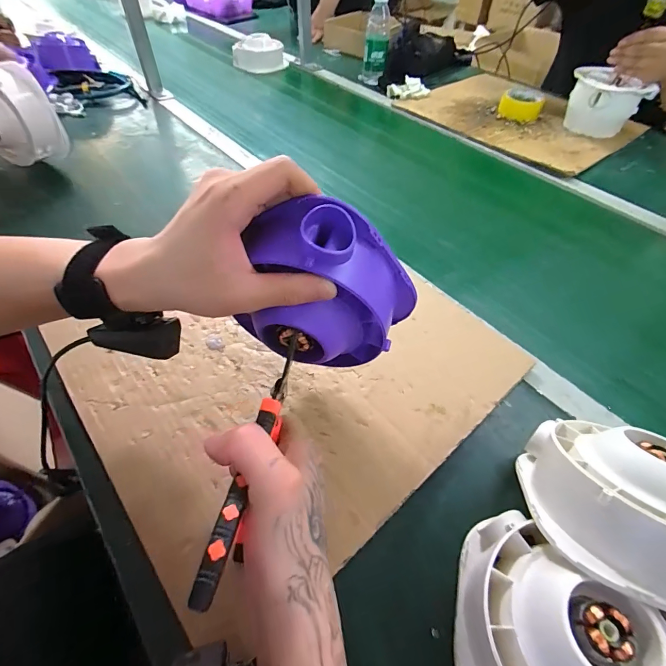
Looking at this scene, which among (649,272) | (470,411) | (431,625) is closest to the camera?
(431,625)

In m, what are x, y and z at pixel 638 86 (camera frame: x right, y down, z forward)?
(0.647, -0.523, 0.784)

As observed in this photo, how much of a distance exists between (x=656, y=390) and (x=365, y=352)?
14.35 inches

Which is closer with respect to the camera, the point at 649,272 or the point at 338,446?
the point at 338,446

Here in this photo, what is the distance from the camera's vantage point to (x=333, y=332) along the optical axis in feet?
0.85

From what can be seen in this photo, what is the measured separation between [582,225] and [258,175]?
620 mm

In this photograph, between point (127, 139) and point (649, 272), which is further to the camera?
point (127, 139)

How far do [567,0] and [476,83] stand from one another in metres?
0.26

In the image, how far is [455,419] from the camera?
35.5 centimetres

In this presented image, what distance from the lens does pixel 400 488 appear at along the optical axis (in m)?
0.31

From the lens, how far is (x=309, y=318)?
25.3cm

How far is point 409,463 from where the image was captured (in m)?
0.33

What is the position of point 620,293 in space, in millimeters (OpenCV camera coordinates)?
(411, -57, 528)

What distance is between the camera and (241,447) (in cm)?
19.1

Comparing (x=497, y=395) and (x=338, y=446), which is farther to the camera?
(x=497, y=395)

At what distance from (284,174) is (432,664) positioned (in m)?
0.34

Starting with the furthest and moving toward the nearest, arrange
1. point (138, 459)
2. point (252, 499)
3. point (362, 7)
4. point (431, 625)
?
point (362, 7) > point (138, 459) > point (431, 625) > point (252, 499)

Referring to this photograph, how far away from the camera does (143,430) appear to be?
338 mm

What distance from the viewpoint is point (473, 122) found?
0.86 metres

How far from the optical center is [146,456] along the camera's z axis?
0.32 metres

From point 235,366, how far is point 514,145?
2.479ft

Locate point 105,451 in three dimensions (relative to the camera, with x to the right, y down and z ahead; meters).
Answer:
(-0.201, 0.105, 0.326)

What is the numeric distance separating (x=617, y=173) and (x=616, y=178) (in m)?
0.02
